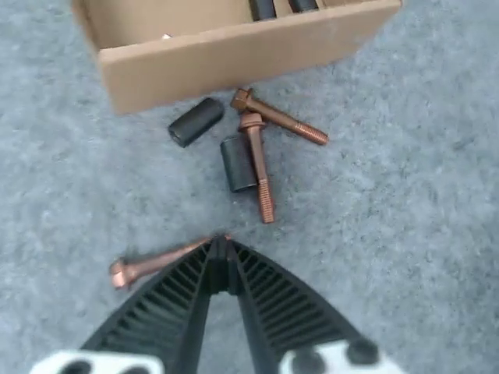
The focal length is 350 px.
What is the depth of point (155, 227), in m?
0.225
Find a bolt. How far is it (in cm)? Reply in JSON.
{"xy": [243, 100], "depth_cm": 24.2}
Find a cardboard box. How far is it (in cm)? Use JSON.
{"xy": [217, 50], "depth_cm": 19.9}
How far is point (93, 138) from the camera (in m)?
0.228
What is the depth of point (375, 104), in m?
0.283
